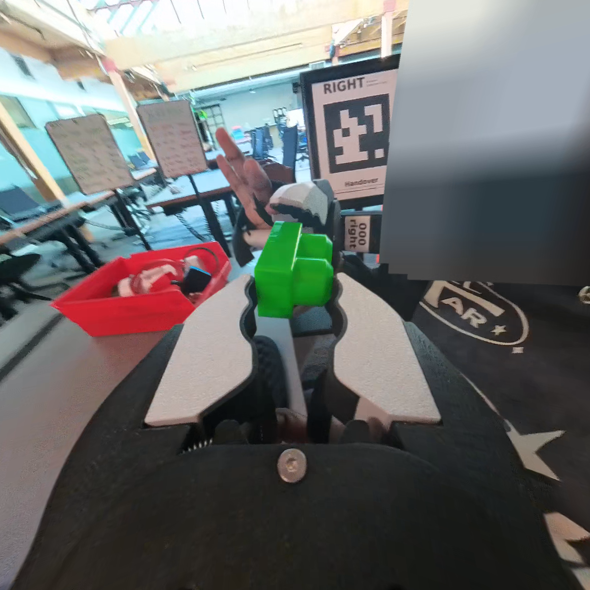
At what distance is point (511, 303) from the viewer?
228mm

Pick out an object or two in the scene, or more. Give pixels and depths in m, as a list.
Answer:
- grey table (48, 376): 0.463 m

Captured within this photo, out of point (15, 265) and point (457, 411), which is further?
point (15, 265)

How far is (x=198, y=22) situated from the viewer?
14.844 feet

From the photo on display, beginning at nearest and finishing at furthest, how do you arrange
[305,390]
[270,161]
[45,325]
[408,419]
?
1. [408,419]
2. [305,390]
3. [45,325]
4. [270,161]

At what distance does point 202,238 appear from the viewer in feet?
8.338

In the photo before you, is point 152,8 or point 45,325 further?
point 152,8

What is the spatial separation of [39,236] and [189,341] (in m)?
2.907

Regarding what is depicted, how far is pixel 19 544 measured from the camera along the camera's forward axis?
255 millimetres

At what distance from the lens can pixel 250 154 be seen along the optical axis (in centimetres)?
305.4

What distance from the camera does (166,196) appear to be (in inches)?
68.91

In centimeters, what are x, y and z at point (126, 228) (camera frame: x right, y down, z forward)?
(-255.9, -101.5, 375.9)

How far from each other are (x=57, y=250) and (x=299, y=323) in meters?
4.942

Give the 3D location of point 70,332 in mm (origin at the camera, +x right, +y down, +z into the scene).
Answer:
(-525, 88, 578)

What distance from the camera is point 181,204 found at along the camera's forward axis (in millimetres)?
1709

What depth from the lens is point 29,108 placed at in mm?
4484

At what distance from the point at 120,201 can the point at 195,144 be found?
524mm

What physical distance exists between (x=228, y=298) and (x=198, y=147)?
153.2 centimetres
